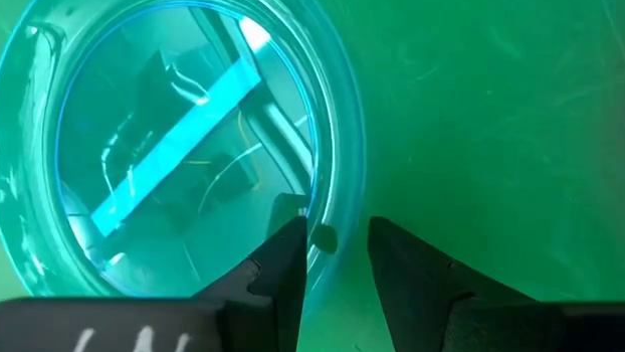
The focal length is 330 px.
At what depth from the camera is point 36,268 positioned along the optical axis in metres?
0.147

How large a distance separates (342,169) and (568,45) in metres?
0.071

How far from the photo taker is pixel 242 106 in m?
0.116

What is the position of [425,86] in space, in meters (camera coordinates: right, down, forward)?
(0.034, -0.027, 0.097)

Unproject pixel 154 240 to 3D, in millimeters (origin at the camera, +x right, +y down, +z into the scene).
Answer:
(-64, 26, 130)

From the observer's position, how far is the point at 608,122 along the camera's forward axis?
85mm

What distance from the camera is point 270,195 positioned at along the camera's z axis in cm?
11.5

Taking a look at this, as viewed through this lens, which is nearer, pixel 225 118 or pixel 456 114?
pixel 456 114

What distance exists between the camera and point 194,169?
123 millimetres

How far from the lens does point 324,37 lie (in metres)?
0.106

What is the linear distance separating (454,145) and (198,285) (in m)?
0.104

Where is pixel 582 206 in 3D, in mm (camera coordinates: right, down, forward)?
(73, 8, 87)

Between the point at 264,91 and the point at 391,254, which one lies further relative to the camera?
the point at 264,91

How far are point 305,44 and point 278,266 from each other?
0.242 ft

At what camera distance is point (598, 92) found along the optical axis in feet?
0.280

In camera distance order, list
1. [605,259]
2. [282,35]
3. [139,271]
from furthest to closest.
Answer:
[139,271], [282,35], [605,259]

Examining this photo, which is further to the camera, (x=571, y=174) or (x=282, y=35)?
(x=282, y=35)

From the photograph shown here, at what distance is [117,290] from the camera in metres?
0.137

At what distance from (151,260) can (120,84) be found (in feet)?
0.237

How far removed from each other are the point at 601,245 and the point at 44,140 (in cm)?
20.8

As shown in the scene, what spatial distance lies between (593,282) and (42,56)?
217mm

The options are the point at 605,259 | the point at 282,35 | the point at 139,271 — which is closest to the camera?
the point at 605,259

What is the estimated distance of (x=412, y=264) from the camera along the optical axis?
0.077 meters
